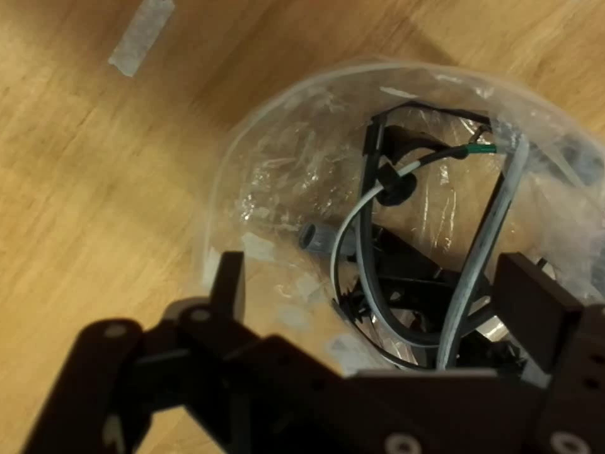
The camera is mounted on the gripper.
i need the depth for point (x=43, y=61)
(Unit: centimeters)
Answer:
It's about 22.7 cm away.
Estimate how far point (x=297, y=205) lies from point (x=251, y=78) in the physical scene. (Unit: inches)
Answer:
Just about 3.0 in.
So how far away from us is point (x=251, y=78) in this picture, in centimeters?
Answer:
It's 24.5 cm away.
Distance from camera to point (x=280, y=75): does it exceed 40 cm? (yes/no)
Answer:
no
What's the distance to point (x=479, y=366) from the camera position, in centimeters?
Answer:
About 30.9 cm.
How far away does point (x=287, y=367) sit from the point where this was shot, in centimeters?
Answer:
Roughly 8.8 cm.
